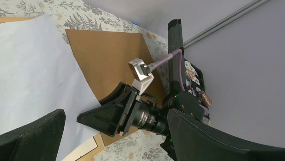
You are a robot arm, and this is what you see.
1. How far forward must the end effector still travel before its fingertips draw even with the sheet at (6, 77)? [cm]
19.9 centimeters.
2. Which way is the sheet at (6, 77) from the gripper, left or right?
Left.
